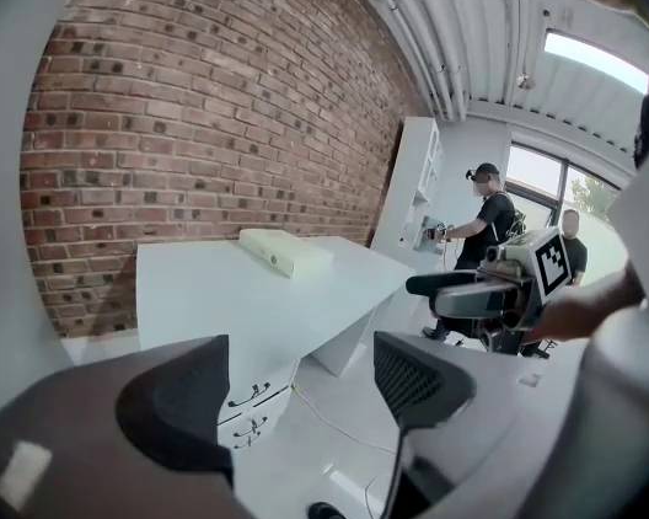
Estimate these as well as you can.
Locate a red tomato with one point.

not in frame

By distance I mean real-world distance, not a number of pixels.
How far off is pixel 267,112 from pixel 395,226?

around 1.388 m

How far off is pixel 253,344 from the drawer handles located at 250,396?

around 0.194 m

